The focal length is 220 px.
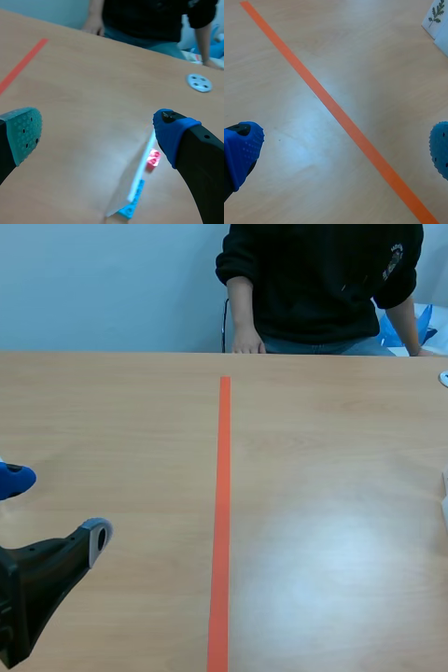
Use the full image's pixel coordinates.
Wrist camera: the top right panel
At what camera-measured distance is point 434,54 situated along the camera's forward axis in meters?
0.455

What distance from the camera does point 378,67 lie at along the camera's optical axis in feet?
1.350

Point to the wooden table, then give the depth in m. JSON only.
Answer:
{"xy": [232, 66], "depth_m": 0.366}

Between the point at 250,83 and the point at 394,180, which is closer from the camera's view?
the point at 394,180

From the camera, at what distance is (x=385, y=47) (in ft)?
1.462

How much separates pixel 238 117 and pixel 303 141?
10.1cm

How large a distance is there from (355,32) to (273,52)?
6.86 inches

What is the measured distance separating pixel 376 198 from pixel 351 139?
88 millimetres

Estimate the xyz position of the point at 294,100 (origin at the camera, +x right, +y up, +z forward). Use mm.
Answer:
(-65, 17, 345)

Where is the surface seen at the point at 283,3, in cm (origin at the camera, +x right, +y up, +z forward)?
(-11.3, 23.2, 47.9)

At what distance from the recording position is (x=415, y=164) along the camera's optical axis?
0.314 m

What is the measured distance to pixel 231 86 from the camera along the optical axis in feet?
1.128

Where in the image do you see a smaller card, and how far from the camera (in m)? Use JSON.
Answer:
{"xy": [439, 12], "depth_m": 0.473}

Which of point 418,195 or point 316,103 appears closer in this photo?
point 418,195

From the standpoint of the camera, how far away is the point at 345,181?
0.286 m

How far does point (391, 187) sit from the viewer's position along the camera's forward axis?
29.1cm

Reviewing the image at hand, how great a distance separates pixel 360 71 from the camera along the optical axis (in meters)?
0.400

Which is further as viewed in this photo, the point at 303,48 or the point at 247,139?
the point at 303,48

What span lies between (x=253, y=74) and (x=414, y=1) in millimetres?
433
